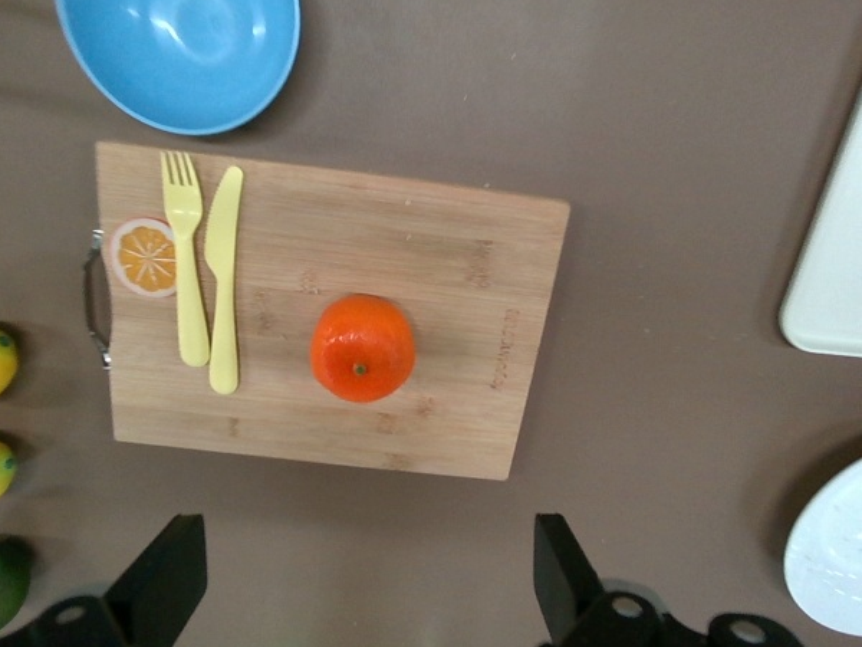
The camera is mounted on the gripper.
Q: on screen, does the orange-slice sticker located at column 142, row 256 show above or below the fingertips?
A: above
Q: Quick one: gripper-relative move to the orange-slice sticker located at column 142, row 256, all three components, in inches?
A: left by 7.1 in / up by 3.3 in / forward by 9.7 in
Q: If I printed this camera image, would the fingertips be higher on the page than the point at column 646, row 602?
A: yes
